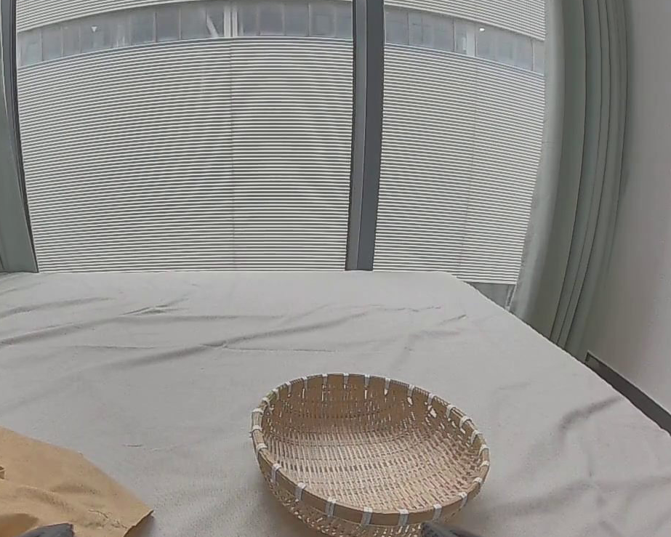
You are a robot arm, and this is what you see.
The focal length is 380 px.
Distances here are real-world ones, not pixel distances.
Straight-line distance, the spot at (432, 316) to the spot at (107, 216): 1.270 m.
Relative to the camera, the spot at (107, 216) sits at a depth of 1.361 m.
The spot at (285, 202) sits 1.516 m from the camera.
From the lens, the spot at (227, 389) is about 0.589 m away.
The distance separating the spot at (248, 511) and the spot at (403, 77) is roughly 1.464 m.
The camera sees the spot at (432, 316) at a depth of 1.040 m.
